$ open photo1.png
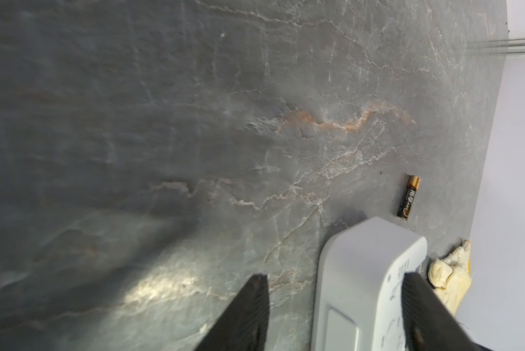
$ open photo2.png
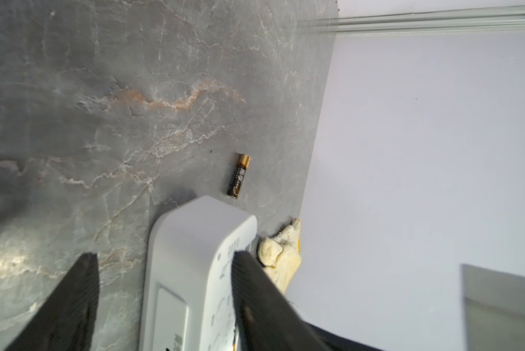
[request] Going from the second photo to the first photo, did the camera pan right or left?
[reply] Left
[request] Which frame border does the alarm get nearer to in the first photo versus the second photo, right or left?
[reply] Right
